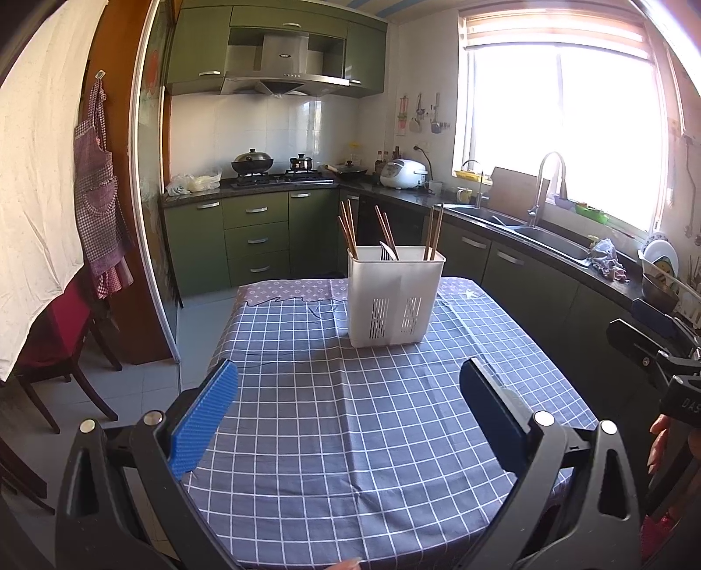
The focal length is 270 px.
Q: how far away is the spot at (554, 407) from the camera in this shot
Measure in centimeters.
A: About 30.6 cm
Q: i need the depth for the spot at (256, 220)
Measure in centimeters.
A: About 174.7 cm
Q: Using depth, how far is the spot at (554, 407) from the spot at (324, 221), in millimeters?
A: About 1914 mm
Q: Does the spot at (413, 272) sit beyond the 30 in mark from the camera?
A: No
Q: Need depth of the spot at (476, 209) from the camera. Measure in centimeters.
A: About 139.6 cm
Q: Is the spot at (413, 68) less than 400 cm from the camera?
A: Yes
